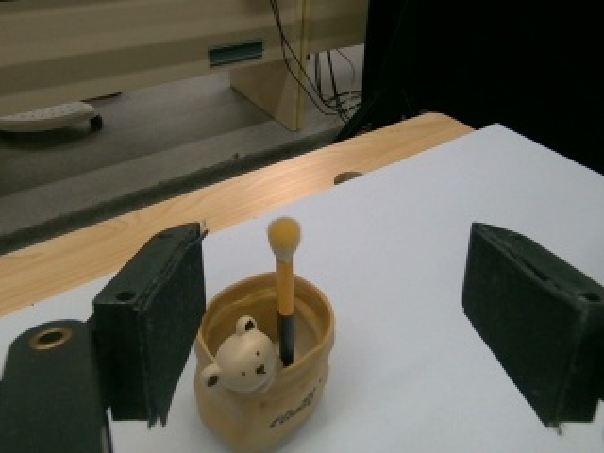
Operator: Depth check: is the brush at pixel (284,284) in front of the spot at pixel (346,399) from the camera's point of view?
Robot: Yep.
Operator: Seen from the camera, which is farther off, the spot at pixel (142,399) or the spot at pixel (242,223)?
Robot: The spot at pixel (242,223).
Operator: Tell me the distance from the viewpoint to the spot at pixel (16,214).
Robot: 130.7 cm.
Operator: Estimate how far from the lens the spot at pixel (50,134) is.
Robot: 169.0 cm.
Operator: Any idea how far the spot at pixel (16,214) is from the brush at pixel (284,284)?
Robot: 147.7 cm.
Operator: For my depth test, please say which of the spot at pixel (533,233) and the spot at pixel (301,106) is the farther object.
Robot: The spot at pixel (301,106).
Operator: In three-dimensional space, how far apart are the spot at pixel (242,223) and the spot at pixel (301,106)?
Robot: 143.9 cm.
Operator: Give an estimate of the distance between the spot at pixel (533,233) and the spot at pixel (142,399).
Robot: 42.8 cm.
